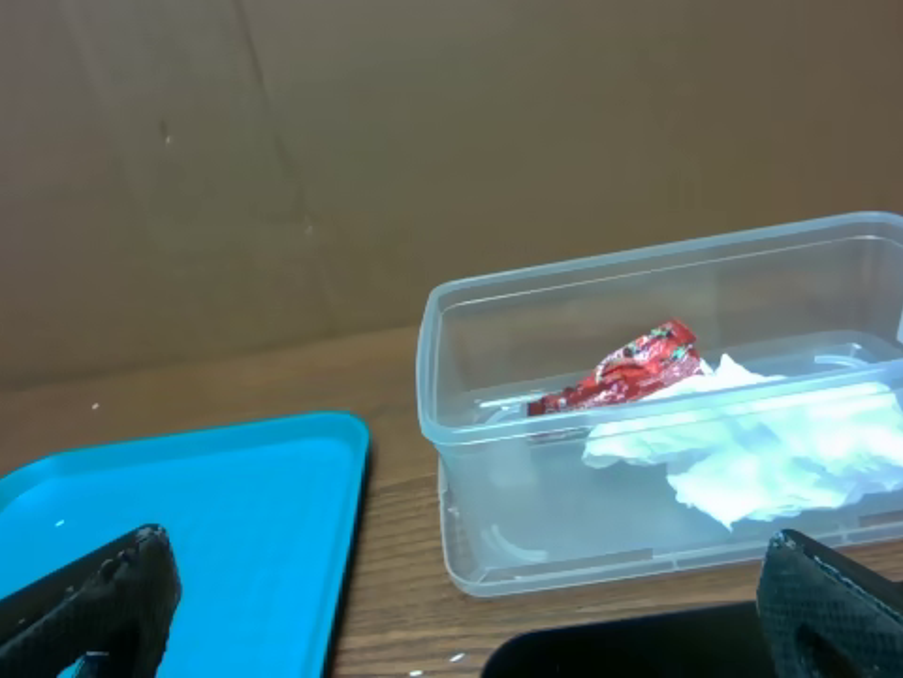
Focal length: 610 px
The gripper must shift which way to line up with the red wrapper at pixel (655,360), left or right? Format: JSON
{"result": "right"}
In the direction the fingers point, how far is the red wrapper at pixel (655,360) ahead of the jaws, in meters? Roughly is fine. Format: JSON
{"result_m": 0.30}
